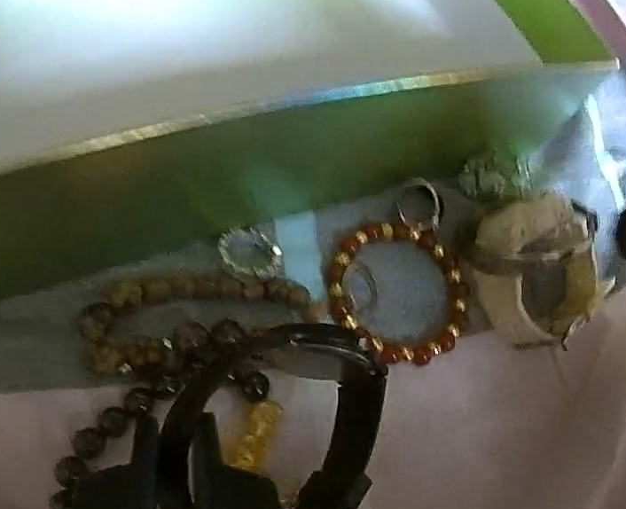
<question>Looking at this photo, what's the depth of the spot at <44, 262>, in centimeters? Number only.</question>
<answer>14.1</answer>
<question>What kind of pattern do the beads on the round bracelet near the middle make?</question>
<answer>Reddish-brown beads with gold ones between</answer>
<question>Who's farther from the camera here, the spot at <449, 491> or the green box at <83, 207>?</question>
<answer>spot at <449, 491></answer>
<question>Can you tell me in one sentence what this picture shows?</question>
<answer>Beaded bracelets, silver-coloured rings and a beige strapped item lie beside a green and white box on a grey and pinkish surface, with a black gripper reaching in from the bottom.</answer>
<question>Depth estimate for the spot at <426, 16>, please. Measure in centimeters. Number only.</question>
<answer>28.5</answer>
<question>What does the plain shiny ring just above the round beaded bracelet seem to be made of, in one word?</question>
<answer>Metal</answer>
